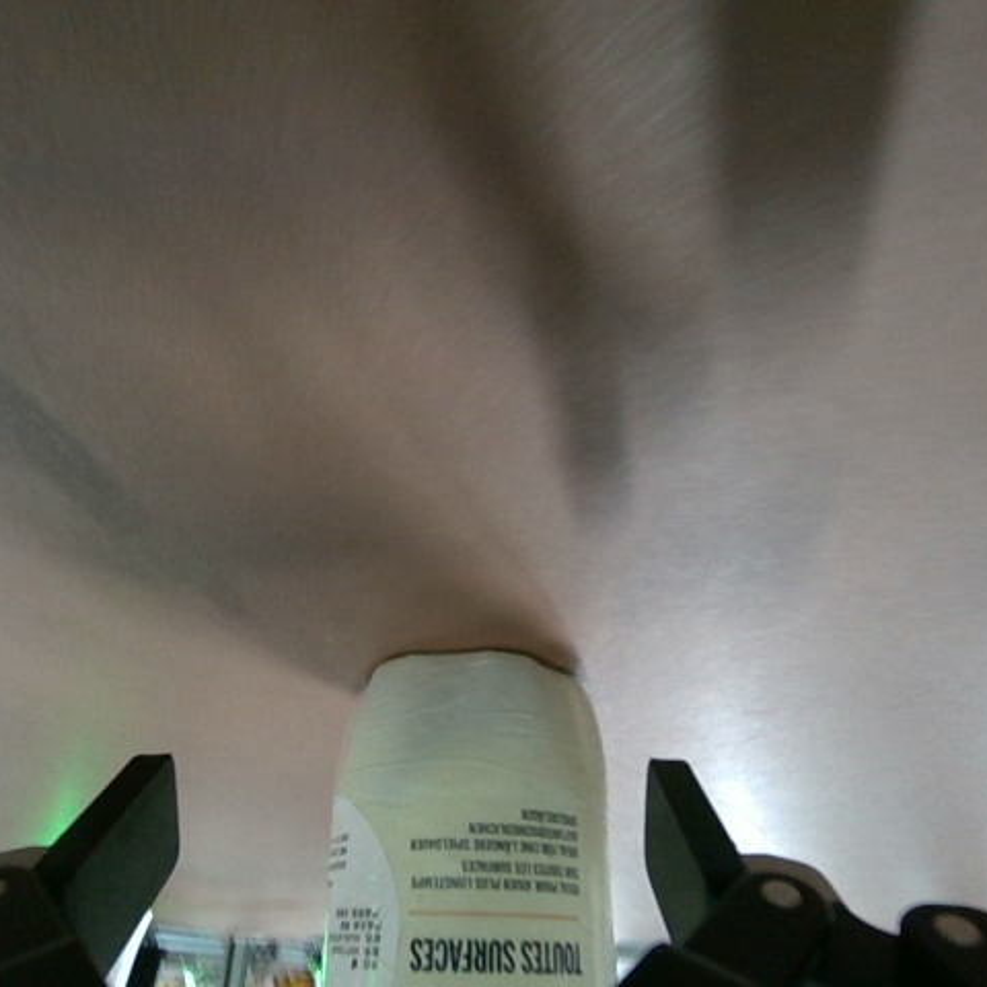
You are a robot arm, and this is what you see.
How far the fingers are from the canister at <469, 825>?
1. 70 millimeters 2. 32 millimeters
2. 32 millimeters
